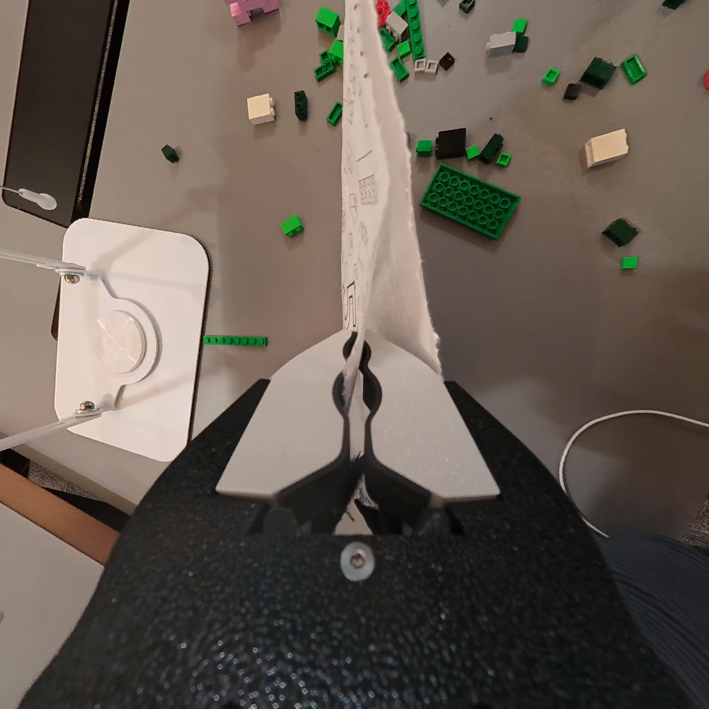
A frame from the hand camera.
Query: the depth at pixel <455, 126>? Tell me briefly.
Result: About 224 millimeters from the camera.
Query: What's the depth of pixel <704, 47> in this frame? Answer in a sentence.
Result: Its depth is about 190 millimeters.
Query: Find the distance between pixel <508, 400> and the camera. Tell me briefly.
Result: About 236 millimeters from the camera.
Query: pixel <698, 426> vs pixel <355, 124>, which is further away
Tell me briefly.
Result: Pixel <698, 426>.
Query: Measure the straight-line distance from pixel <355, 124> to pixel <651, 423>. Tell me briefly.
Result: Around 276 millimeters, point to point.
